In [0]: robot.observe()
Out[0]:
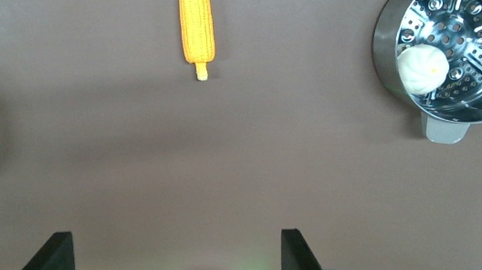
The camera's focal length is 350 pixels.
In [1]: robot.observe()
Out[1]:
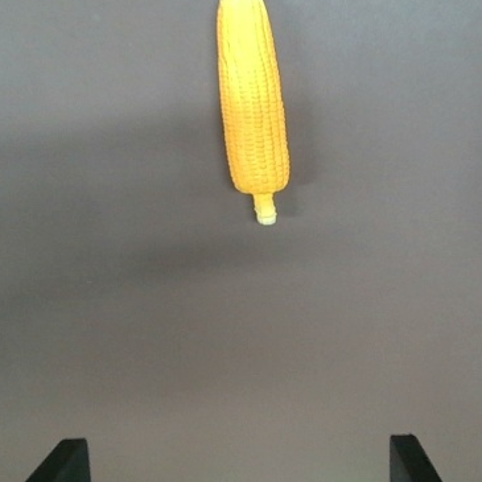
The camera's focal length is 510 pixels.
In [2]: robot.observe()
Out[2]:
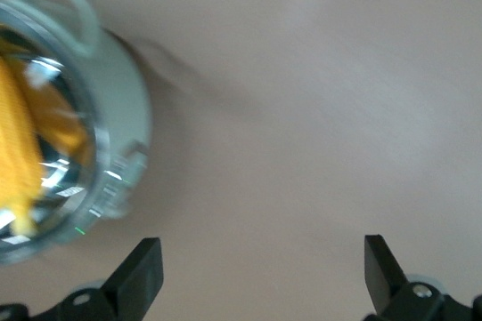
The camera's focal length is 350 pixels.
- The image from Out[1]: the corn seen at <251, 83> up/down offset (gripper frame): Up 16.5 centimetres
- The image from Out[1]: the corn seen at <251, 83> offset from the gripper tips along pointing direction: 25.1 centimetres
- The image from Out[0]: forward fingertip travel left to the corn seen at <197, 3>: 39.3 centimetres
